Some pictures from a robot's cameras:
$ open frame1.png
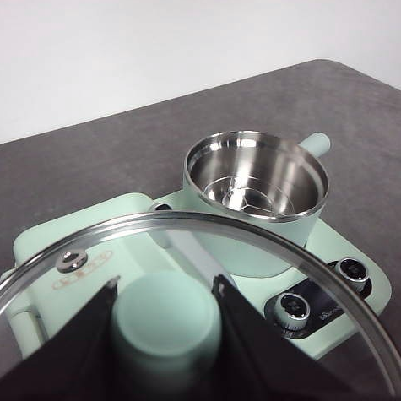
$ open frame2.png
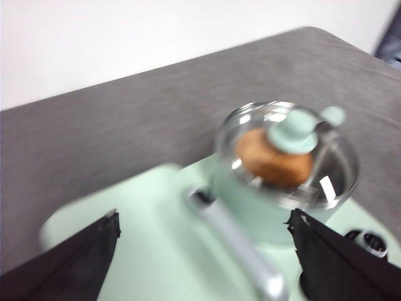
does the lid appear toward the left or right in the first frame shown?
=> left
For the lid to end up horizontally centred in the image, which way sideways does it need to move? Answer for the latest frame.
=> left
